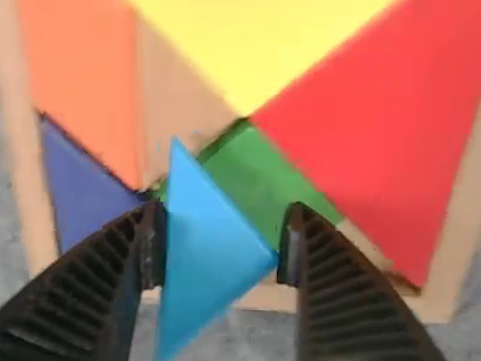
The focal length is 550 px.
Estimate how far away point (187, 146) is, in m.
0.139
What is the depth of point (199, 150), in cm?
14.1
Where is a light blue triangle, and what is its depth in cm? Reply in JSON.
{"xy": [219, 255], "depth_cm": 12.5}
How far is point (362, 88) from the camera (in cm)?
12.8
